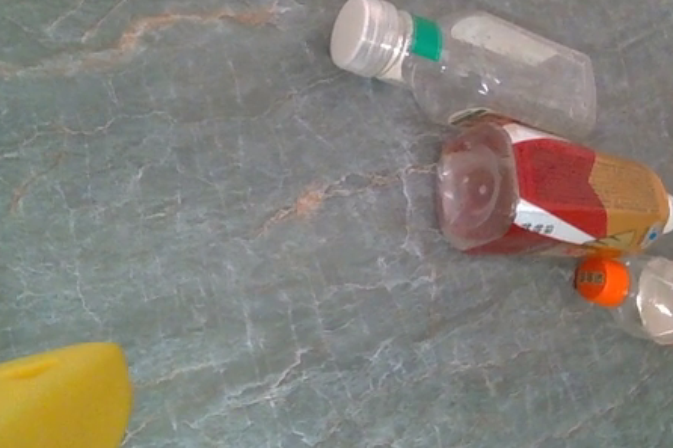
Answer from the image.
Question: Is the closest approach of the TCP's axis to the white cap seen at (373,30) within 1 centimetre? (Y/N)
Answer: N

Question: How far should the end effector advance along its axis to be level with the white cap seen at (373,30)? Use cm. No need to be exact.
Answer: Depth-wise, along the approach, the white cap seen at (373,30) lies in front of the fingers by 22 centimetres.

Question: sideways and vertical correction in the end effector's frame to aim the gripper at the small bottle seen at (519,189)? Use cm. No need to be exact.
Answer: To center the small bottle seen at (519,189) on the tool axis, the gripper moves 5 centimetres right and 8 centimetres down.

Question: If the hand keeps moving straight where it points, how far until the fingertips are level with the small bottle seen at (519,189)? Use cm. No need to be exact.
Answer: To be level with the small bottle seen at (519,189), the gripper must still advance 19 centimetres.

